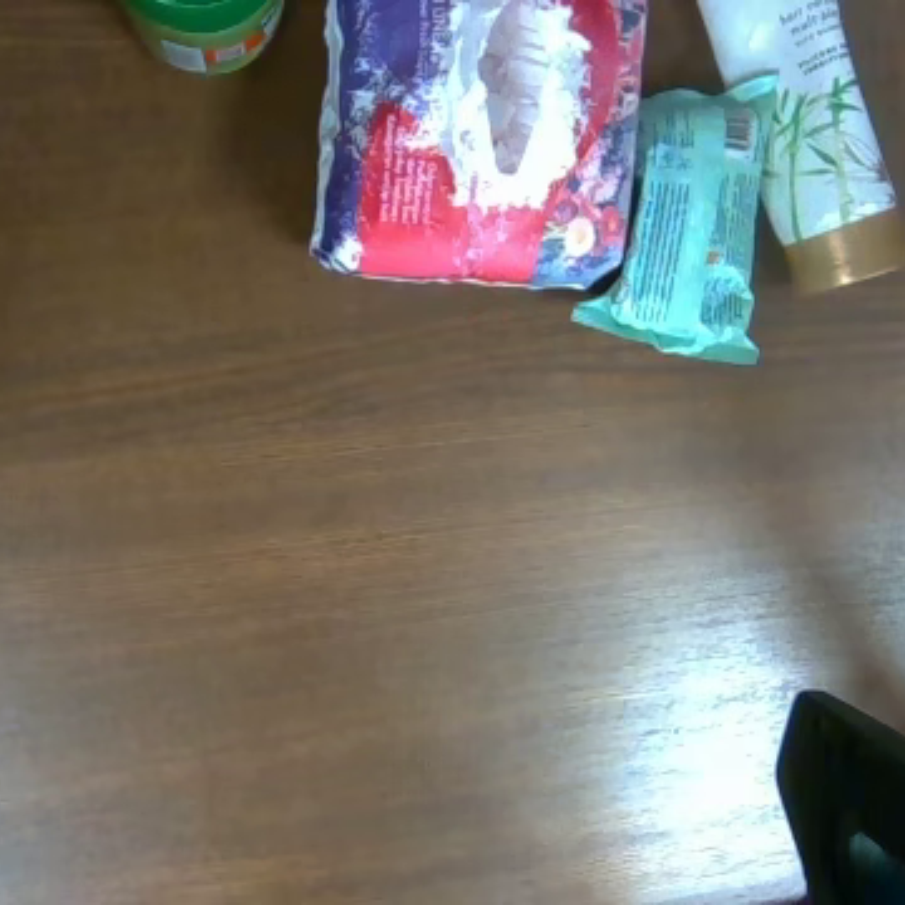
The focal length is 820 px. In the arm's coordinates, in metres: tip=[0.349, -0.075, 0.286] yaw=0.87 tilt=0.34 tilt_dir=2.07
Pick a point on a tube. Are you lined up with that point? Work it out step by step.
Tube: at (838, 152)
Spot straight below the gripper: (304, 438)
Gap right in the image ~ 0.229 m
Gap up in the image ~ 0.129 m
Image right, in the arm's axes = (cos(yaw), sin(yaw)) = (cos(0.87), sin(0.87)) = (0.645, 0.764)
Image up, in the arm's axes = (-sin(yaw), cos(yaw)) = (-0.764, 0.645)
Move = gap right * image right + gap up * image up = 0.229 * (0.645, 0.764) + 0.129 * (-0.764, 0.645) = (0.049, 0.258) m
Goal = tip + move = (0.349, -0.075) + (0.049, 0.258) = (0.398, 0.183) m
Length of the move = sqrt(0.049**2 + 0.258**2) = 0.263 m
Lined up (within 0.02 m)? 0.263 >= 0.02, so no
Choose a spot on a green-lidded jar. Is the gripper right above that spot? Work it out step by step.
Green-lidded jar: at (207, 36)
Spot straight below the gripper: (304, 438)
Gap right in the image ~ -0.036 m
Gap up in the image ~ 0.156 m
Image right, in the arm's axes = (cos(yaw), sin(yaw)) = (cos(0.87), sin(0.87)) = (0.645, 0.764)
Image up, in the arm's axes = (-sin(yaw), cos(yaw)) = (-0.764, 0.645)
Move = gap right * image right + gap up * image up = -0.036 * (0.645, 0.764) + 0.156 * (-0.764, 0.645) = (-0.142, 0.073) m
Goal = tip + move = (0.349, -0.075) + (-0.142, 0.073) = (0.207, -0.002) m
Length of the move = sqrt((-0.142)**2 + 0.073**2) = 0.160 m
Lined up (within 0.02 m)? 0.160 >= 0.02, so no
